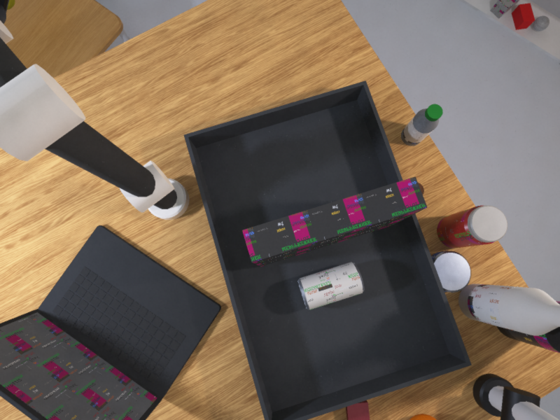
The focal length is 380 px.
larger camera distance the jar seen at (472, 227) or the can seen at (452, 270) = can
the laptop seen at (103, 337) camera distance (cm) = 78.7
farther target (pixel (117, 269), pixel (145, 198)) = pixel (117, 269)
